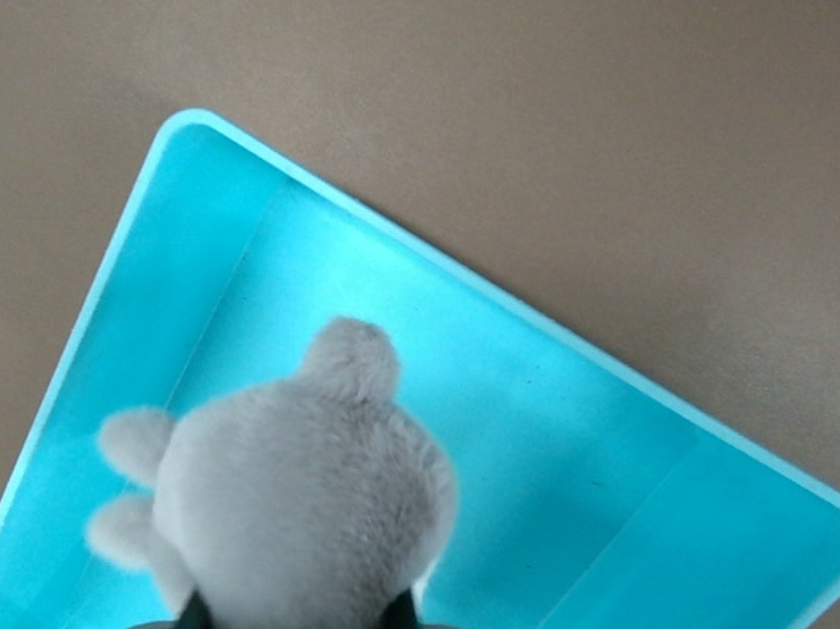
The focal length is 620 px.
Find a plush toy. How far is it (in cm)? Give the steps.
Position in the image: (301, 503)
Opposite edges: (174, 611), (453, 473)
Span in the image = √((453 − 174)² + (611 − 473)²) = 311 px
True span ≈ 7.2 cm
Depth = focal length × true span / span in the image = 620 × 7.2 / 311 = 14.4 cm
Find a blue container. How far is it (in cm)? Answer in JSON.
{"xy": [633, 539], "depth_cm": 27.9}
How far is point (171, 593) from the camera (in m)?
0.141
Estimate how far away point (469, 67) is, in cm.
25.0
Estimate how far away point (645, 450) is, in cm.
27.6
